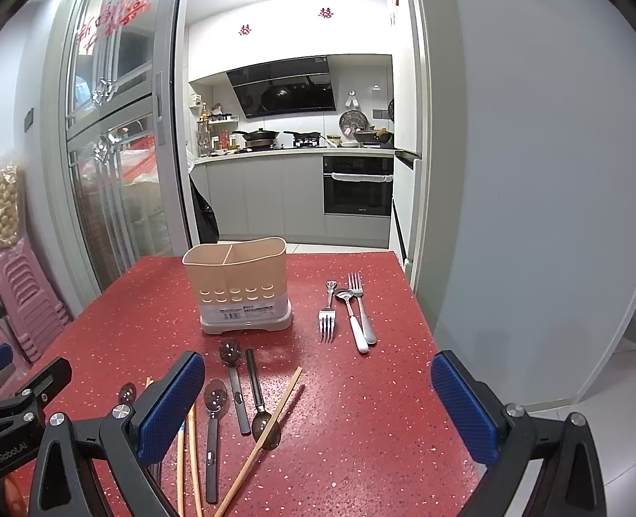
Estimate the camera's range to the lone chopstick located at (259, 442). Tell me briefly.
Close to 22.8 centimeters.
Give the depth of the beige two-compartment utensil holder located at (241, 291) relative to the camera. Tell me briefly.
Close to 38.6 centimeters.
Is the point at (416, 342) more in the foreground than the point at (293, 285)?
Yes.
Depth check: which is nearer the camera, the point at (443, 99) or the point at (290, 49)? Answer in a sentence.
The point at (443, 99) is closer.
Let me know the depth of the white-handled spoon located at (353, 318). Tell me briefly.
Around 43.3 centimeters.
